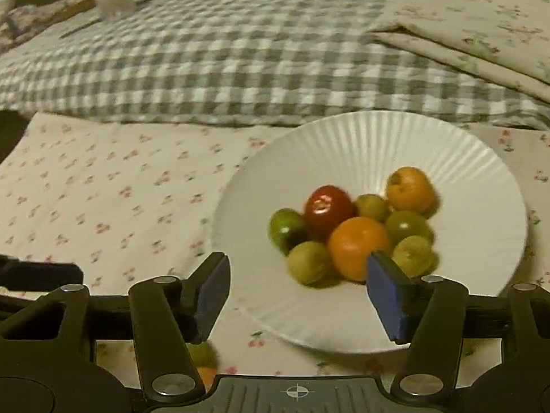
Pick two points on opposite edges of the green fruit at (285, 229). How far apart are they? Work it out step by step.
Physical size ≈ 2.6 cm
Edges: (271, 240), (303, 217)
Size in pixels = √((303 − 271)² + (240 − 217)²) = 39 px
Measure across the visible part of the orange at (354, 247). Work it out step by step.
Physical size ≈ 4.0 cm
Edges: (336, 269), (378, 222)
Size in pixels = √((378 − 336)² + (269 − 222)²) = 63 px
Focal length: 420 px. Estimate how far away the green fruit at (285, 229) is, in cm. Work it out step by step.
Depth = focal length × physical size / size in pixels = 420 × 2.6 / 39 = 28.0 cm
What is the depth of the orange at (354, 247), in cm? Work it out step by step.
Depth = focal length × physical size / size in pixels = 420 × 4.0 / 63 = 26.7 cm
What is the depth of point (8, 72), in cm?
64.3
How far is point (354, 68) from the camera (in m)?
0.413
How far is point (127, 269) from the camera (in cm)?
32.1
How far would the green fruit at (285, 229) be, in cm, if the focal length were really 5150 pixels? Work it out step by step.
Depth = focal length × physical size / size in pixels = 5150 × 2.6 / 39 = 343.3 cm
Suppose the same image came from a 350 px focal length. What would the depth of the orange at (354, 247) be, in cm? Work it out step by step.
Depth = focal length × physical size / size in pixels = 350 × 4.0 / 63 = 22.2 cm
